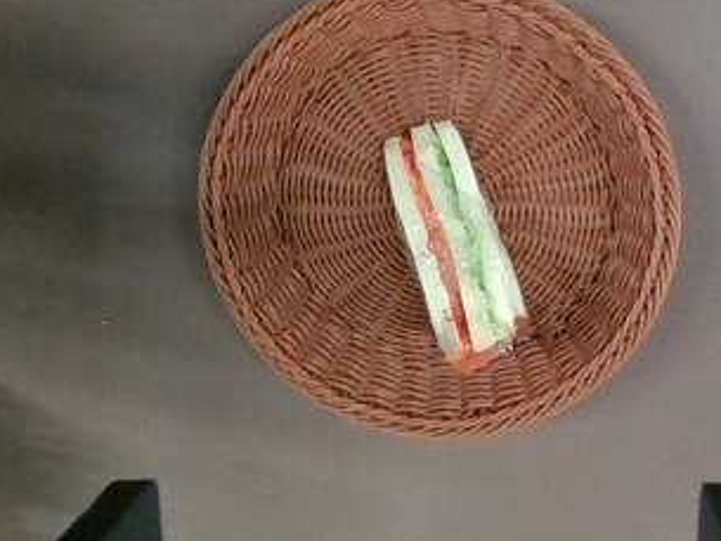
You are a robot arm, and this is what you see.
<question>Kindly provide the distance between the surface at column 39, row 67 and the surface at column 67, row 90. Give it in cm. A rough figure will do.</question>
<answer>2 cm.</answer>
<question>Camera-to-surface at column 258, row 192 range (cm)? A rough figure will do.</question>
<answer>60 cm.</answer>
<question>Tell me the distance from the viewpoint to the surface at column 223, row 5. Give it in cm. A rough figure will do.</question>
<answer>59 cm.</answer>
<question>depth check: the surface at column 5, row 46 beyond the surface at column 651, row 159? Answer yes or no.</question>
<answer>Yes.</answer>
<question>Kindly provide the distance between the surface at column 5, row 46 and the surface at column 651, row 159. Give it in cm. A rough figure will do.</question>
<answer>43 cm.</answer>
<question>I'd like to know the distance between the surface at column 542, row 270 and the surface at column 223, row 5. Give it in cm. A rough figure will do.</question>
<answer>27 cm.</answer>
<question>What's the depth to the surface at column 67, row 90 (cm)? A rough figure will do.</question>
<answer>64 cm.</answer>
